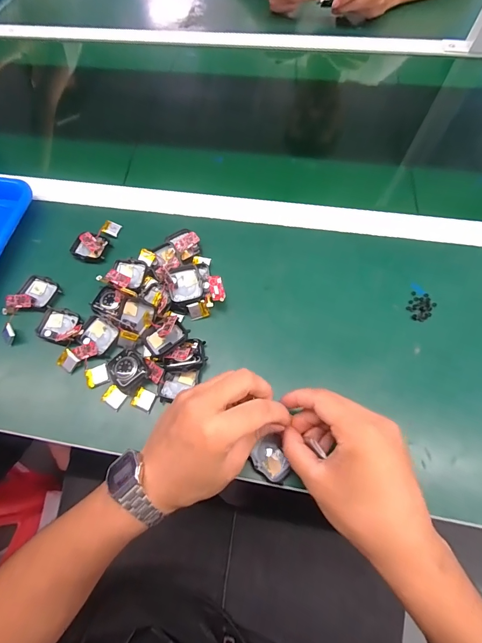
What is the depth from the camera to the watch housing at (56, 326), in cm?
39.4
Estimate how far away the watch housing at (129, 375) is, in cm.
35.8
